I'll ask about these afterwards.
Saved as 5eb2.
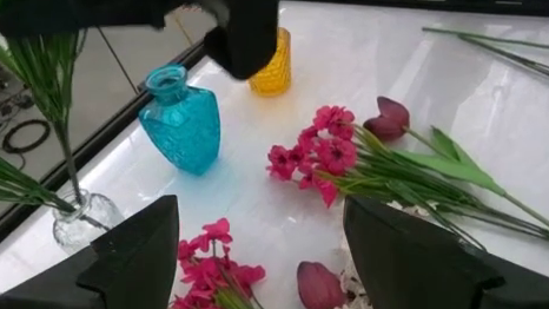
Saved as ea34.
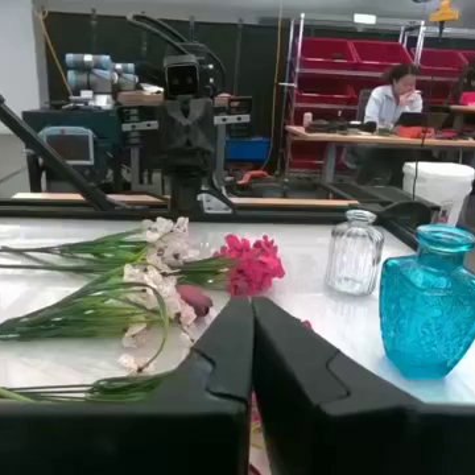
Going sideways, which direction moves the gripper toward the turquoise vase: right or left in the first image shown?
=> Left
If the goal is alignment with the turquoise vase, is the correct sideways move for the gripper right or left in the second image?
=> Right
